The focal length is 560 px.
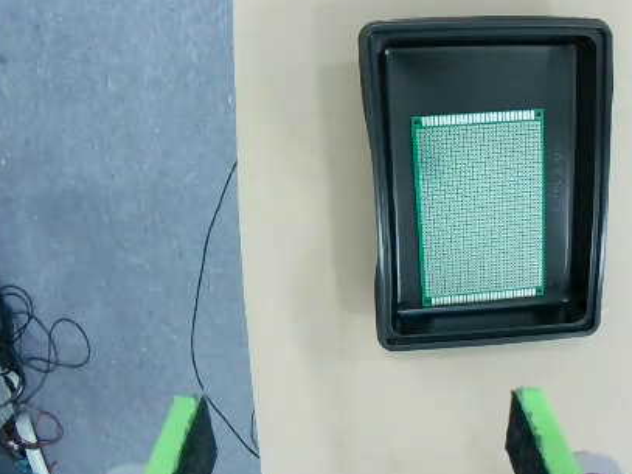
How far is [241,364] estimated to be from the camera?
1.39m

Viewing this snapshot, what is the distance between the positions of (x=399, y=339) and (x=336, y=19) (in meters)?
0.19

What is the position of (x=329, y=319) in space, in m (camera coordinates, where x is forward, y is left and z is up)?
(0.359, -0.009, -0.053)

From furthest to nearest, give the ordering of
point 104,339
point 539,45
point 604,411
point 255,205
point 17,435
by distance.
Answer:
point 17,435
point 104,339
point 604,411
point 255,205
point 539,45

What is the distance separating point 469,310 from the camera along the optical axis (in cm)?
34.5

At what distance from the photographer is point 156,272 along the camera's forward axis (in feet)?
4.39

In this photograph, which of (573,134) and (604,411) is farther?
(604,411)

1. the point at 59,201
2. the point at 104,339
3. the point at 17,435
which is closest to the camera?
the point at 59,201

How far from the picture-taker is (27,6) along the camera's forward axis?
45.75 inches

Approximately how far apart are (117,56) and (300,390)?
105.9 cm

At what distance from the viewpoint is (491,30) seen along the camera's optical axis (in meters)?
0.27

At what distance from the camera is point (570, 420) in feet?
1.21

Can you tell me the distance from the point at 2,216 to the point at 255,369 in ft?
4.11

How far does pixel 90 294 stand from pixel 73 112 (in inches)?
18.22

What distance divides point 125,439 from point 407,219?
1459mm

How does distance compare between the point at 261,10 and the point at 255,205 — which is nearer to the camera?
the point at 261,10

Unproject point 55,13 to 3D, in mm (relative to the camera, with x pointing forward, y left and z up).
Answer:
(1164, 631, 526)

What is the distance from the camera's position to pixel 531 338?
323mm

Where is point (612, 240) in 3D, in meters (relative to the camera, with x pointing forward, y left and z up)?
(0.326, -0.191, -0.002)

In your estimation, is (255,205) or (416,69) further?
(255,205)

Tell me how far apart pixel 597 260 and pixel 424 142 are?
12.4 centimetres

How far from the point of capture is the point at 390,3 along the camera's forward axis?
299mm

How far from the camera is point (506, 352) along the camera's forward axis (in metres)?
0.35
